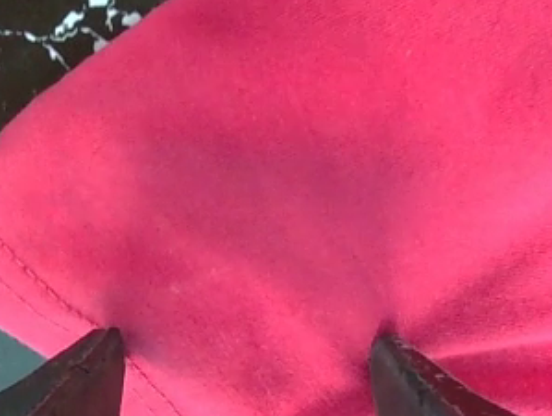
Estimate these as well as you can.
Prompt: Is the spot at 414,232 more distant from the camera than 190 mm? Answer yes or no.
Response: no

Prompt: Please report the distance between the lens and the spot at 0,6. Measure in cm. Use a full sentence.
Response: From the viewpoint of this photo, the spot at 0,6 is 14.5 cm away.

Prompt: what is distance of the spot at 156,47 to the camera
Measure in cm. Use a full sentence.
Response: Along the camera's viewing axis, the spot at 156,47 is 13.4 cm out.

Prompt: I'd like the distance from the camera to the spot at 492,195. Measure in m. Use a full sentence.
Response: The range from the camera to the spot at 492,195 is 0.125 m.

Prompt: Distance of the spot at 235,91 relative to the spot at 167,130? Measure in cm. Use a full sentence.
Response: The estimated distance from the spot at 235,91 to the spot at 167,130 is 1.7 cm.

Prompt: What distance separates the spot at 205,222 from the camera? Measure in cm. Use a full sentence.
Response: The estimated depth of the spot at 205,222 from the camera is 14.8 cm.

